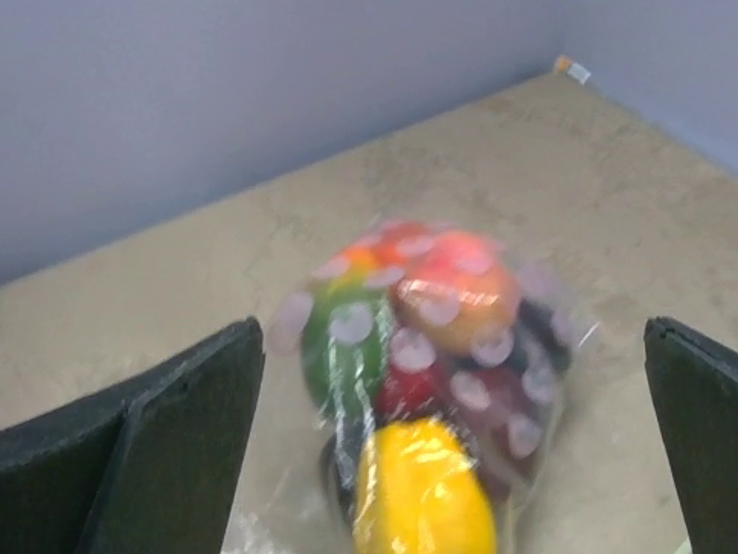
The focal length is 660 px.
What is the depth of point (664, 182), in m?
0.697
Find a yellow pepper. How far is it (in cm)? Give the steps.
Position in the image: (424, 521)
Edges: (357, 498), (487, 498)
Apparent size = 487 - 357 = 130 px
Physical size ≈ 6.8 cm
Depth = focal length · physical size / apparent size = 660 · 6.8 / 130 = 34.5 cm
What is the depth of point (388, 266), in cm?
41.3
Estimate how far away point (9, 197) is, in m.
0.577
